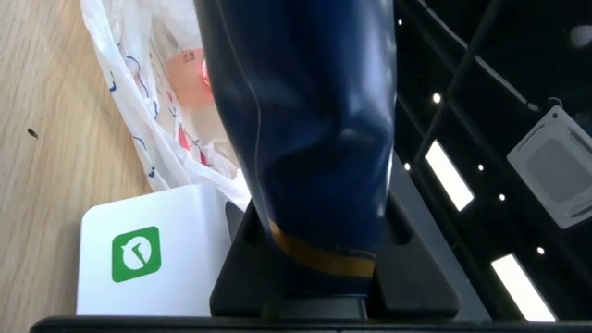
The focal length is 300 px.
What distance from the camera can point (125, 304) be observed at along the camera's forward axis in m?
0.11

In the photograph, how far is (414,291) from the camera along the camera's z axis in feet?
0.22

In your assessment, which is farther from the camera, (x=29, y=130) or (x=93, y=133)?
(x=93, y=133)

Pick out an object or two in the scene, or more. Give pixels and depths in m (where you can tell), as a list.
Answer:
- blue tube (305, 120)
- scanner box (148, 264): 0.115 m

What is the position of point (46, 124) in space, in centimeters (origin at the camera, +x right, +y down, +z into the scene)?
(-11.1, -2.0, 13.4)

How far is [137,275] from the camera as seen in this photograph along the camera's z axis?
11.2cm

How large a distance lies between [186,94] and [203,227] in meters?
0.28

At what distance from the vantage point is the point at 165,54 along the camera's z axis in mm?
359

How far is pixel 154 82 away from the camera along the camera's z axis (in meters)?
0.30

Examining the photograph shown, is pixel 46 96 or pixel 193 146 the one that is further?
pixel 193 146

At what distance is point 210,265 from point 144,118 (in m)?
0.12

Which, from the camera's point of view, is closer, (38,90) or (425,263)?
(425,263)

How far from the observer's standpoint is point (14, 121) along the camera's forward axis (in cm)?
11.9

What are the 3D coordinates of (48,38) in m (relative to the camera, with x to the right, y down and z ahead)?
(-0.128, -0.068, 0.156)

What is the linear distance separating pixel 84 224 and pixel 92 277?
0.079 feet

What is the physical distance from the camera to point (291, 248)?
6.6 cm

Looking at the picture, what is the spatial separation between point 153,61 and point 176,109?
0.06 meters

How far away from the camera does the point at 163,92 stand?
1.060 feet
